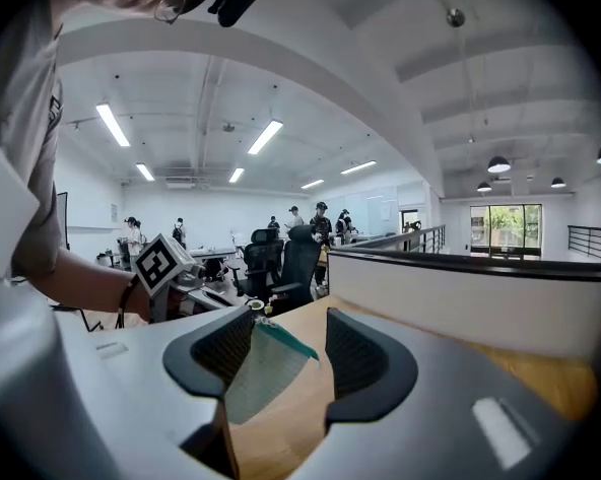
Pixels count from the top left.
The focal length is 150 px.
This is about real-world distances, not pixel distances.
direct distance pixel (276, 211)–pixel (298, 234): 4.7 metres
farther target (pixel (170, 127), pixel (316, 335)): Pixel (170, 127)
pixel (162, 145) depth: 2.6 metres
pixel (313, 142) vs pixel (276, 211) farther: Pixel (276, 211)
